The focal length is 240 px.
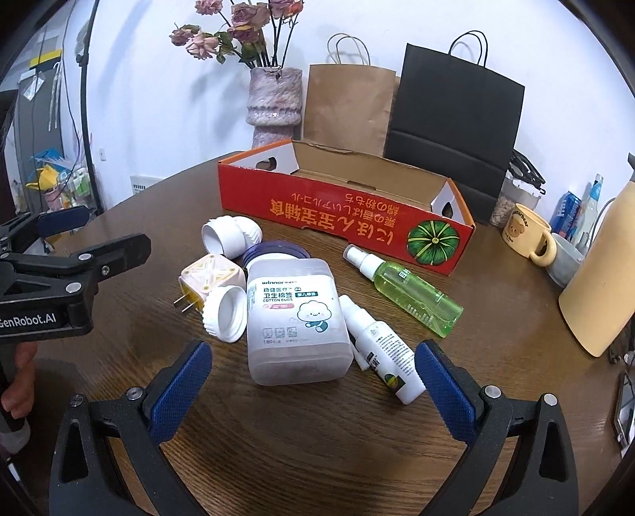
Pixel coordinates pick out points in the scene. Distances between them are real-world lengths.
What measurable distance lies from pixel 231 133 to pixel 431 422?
2.624 ft

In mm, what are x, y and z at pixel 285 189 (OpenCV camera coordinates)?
(-33, -93, 272)

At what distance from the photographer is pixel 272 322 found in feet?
0.457

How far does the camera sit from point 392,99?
0.407 meters

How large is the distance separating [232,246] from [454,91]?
1.528ft

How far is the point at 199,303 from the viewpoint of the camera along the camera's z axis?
17.1 centimetres

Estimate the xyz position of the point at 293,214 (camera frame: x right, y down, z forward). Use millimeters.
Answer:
(-25, -67, 292)

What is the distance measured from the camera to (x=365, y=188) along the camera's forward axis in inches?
17.67

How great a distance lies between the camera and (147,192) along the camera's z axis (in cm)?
37.8

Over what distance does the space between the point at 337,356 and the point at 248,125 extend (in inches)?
27.34

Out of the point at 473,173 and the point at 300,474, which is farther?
the point at 473,173

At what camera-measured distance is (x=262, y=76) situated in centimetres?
39.6

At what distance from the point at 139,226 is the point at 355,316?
0.318 meters

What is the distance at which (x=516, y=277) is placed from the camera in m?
0.280

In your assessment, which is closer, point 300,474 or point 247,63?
point 300,474

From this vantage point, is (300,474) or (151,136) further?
(151,136)

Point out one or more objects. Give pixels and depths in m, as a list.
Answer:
- red box (341, 222): 0.275 m
- cotton-bud jar (296, 322): 0.141 m

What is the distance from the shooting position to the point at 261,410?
0.133 metres
